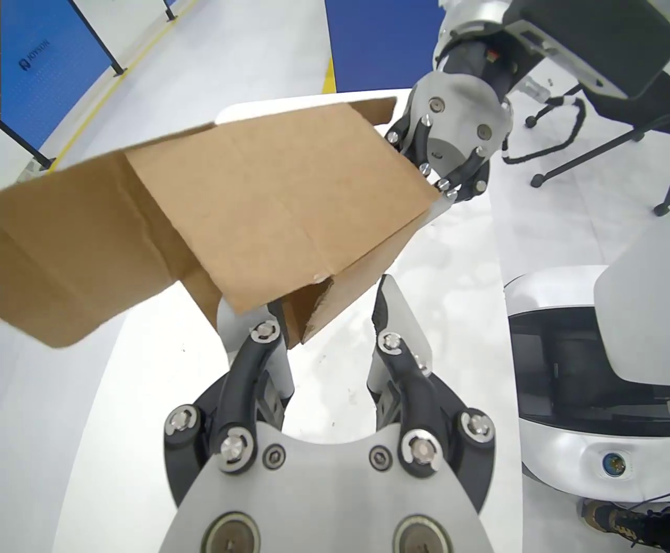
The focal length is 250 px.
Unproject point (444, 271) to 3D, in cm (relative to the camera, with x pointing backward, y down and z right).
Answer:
(-36.4, -1.7, 17.3)

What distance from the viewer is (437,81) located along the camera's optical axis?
0.17m

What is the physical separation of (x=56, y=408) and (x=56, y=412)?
0.059 ft

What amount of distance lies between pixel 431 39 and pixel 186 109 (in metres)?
1.92

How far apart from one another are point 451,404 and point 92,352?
5.615ft

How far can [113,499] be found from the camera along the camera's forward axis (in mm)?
308

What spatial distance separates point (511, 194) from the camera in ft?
3.83

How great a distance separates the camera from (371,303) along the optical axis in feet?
1.19

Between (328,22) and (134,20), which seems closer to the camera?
(328,22)

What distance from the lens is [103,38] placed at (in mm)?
2298

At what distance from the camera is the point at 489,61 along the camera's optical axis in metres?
0.16

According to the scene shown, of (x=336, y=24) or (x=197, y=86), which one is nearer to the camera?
(x=336, y=24)

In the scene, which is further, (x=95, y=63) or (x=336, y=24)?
(x=95, y=63)

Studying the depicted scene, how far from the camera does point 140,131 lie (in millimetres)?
1986

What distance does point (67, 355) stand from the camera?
4.038 ft

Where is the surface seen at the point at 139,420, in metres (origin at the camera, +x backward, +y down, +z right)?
(-0.347, 0.200, -0.271)

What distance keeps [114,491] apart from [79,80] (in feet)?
11.99

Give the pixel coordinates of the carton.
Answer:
[272, 209]
